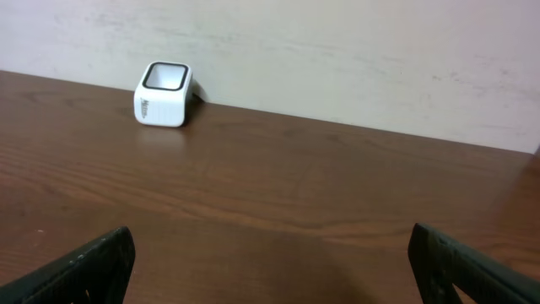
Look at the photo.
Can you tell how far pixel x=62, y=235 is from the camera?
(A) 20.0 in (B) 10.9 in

(B)

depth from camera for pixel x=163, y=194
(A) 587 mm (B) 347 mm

(B)

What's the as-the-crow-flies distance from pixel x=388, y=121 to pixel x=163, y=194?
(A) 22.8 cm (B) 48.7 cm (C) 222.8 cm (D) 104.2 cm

(B)

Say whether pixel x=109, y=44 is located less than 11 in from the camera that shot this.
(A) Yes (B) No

(B)

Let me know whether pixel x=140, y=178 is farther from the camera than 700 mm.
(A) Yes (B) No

(B)

